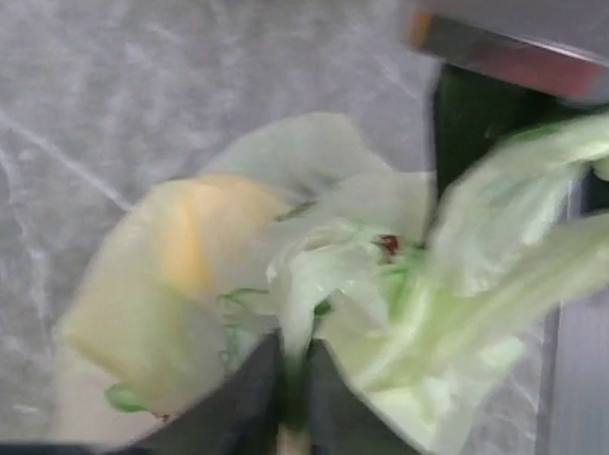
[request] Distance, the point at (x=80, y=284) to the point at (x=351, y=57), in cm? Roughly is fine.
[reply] 27 cm
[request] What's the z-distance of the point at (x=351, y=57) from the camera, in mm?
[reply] 479 mm
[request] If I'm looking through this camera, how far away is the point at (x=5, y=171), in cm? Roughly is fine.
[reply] 36 cm
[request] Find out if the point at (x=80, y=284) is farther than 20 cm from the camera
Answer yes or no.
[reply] Yes
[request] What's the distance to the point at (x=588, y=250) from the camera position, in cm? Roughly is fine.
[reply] 16 cm
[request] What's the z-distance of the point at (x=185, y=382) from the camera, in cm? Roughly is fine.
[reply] 30 cm
